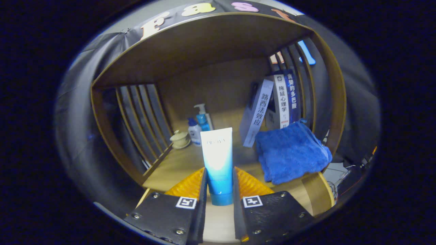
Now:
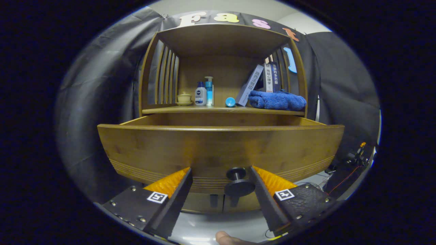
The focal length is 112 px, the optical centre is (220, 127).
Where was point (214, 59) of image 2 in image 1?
[199, 73]
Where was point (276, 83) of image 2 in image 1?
[293, 107]
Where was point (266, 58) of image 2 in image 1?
[272, 56]
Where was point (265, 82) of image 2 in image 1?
[278, 106]
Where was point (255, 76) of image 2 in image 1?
[263, 103]
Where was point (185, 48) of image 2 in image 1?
[151, 75]
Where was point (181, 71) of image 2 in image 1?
[164, 102]
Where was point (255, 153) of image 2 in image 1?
out of view
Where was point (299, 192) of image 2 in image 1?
on the gripper
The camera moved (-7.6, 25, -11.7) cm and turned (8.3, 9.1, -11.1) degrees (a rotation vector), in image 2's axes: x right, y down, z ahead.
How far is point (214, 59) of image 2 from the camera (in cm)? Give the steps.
Same point in image 1: (199, 73)
Lens distortion: too large to triangulate
Depth by eye ≈ 55.8 cm
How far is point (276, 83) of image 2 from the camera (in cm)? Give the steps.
Same point in image 1: (293, 107)
Lens distortion: too large to triangulate
Depth by eye ≈ 43.6 cm
